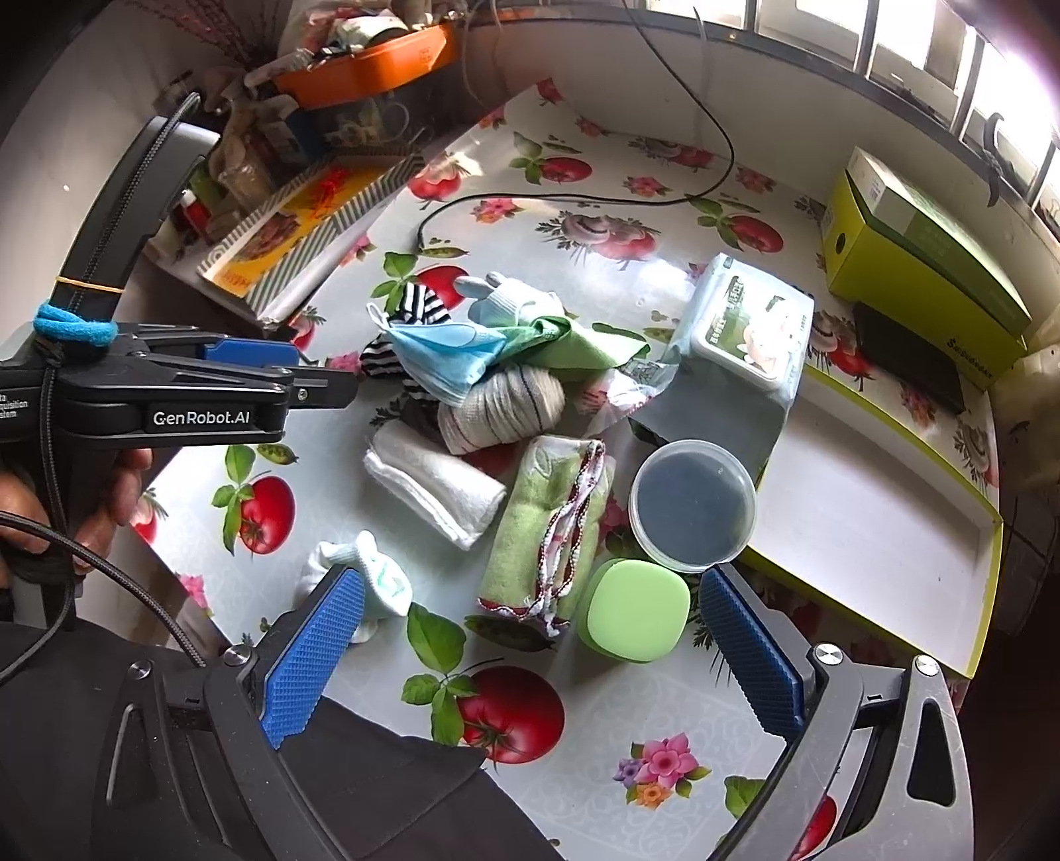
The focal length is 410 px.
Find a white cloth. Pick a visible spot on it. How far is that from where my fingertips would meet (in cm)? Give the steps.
Where the fingertips would meet: pixel (532, 562), depth ≈ 12.9 cm
White cloth: pixel (443, 489), depth ≈ 25.5 cm
Forward = object depth − fingertip depth = 25.5 − 12.9 = 12.6 cm
Right of the fingertips ≈ -5.6 cm
Down from the fingertips ≈ -1.2 cm
Total distance = √(forward² + right² + down²) = √(12.6² + (-5.6)² + (-1.2)²) = 13.8 cm
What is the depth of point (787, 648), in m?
0.066
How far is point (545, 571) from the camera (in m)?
0.210
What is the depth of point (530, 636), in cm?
23.4
